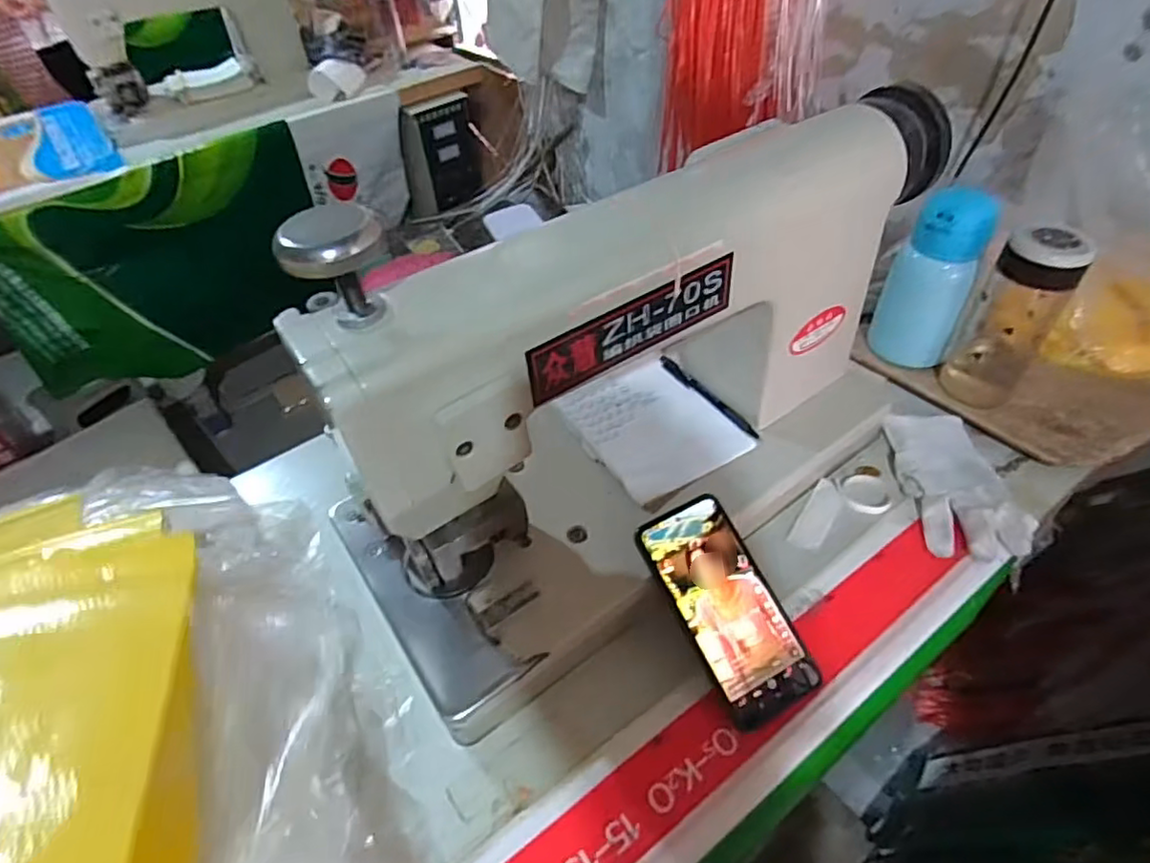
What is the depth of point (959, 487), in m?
0.570
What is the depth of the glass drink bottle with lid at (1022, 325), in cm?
59.3
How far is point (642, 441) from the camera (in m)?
0.591
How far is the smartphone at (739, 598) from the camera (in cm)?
47.9
